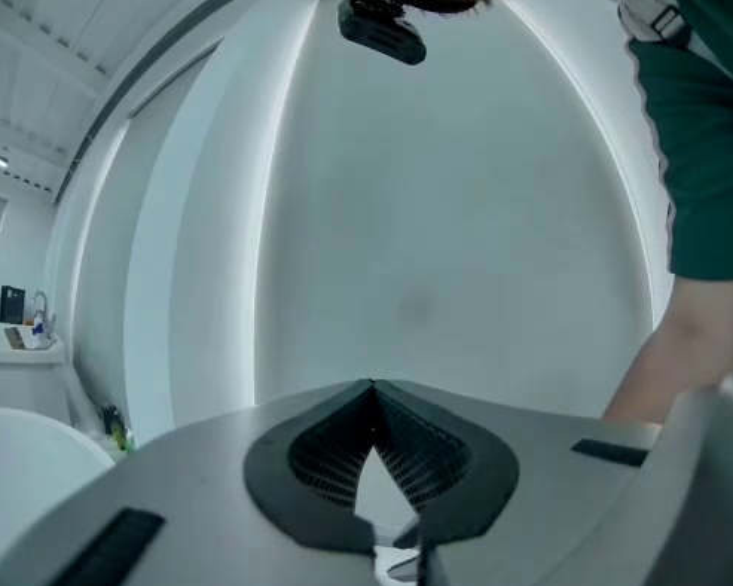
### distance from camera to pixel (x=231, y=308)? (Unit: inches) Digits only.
16.1

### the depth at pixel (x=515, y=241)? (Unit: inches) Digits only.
12.4

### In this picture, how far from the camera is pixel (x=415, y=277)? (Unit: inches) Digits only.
14.1

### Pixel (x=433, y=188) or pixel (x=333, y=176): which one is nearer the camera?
pixel (x=433, y=188)

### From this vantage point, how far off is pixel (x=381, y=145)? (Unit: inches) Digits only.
15.6

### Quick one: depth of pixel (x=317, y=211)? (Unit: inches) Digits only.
16.6

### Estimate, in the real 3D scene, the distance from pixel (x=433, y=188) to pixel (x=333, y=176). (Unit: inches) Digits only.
8.0

